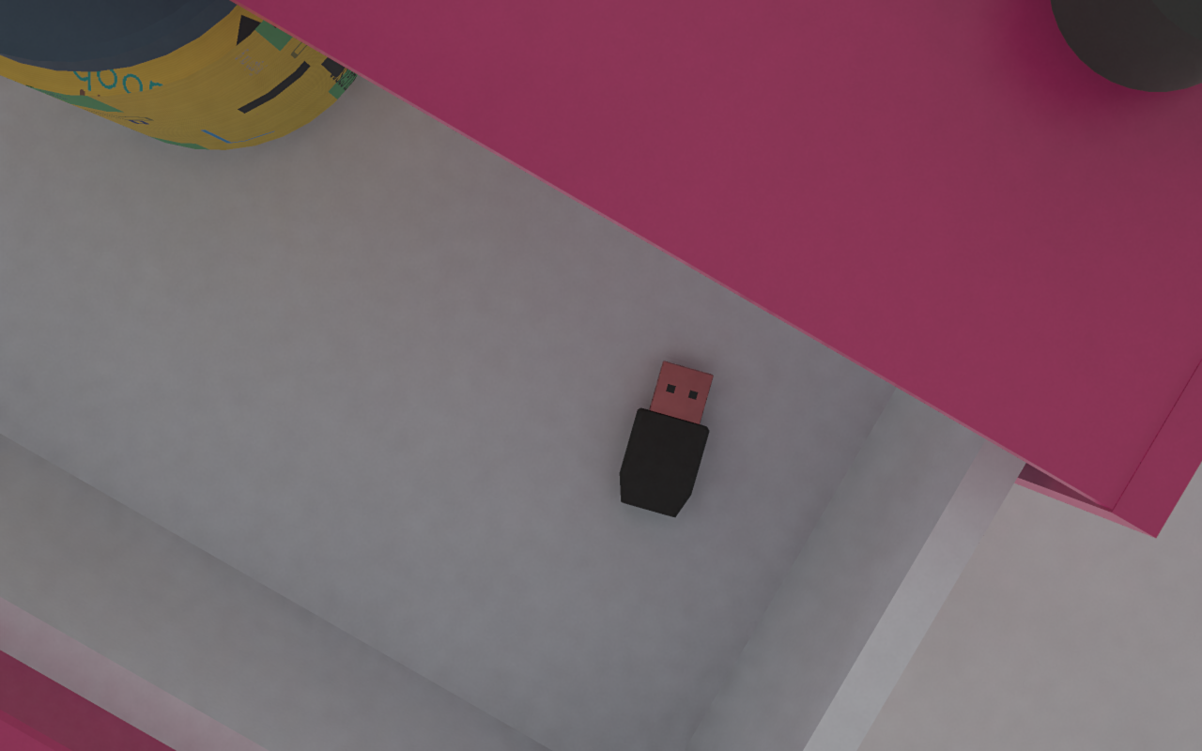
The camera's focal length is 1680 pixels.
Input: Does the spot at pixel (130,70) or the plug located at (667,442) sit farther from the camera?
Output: The plug located at (667,442) lies farther out.
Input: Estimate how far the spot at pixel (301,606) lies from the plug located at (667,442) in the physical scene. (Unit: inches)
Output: Close to 3.7 inches.
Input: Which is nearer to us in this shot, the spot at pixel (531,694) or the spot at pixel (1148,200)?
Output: Should be the spot at pixel (1148,200).
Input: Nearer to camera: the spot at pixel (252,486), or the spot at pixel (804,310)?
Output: The closer one is the spot at pixel (804,310).
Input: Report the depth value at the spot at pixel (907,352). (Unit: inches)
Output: Around 10.0 inches.
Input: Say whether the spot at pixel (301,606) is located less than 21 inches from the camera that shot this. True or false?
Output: True
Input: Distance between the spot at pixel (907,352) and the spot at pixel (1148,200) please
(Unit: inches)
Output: Around 1.7 inches.
